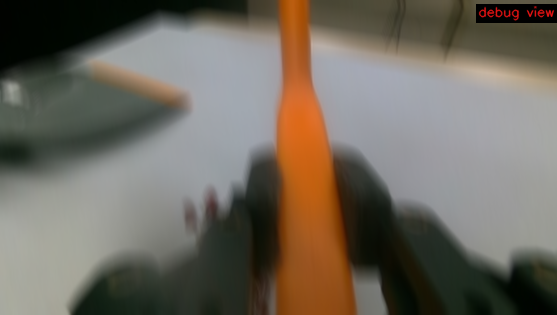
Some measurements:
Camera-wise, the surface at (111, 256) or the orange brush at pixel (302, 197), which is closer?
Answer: orange brush at pixel (302, 197)
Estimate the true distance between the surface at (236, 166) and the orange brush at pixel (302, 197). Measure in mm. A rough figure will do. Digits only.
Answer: 151
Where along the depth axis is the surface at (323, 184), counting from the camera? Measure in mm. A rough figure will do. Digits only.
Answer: 88
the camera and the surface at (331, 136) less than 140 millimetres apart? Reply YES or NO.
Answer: NO
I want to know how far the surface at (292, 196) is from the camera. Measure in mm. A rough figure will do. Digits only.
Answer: 87
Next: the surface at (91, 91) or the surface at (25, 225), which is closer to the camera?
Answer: surface at (25, 225)
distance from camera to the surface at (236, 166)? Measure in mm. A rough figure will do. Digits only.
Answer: 231
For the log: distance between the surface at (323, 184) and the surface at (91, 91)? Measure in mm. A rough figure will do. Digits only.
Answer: 343
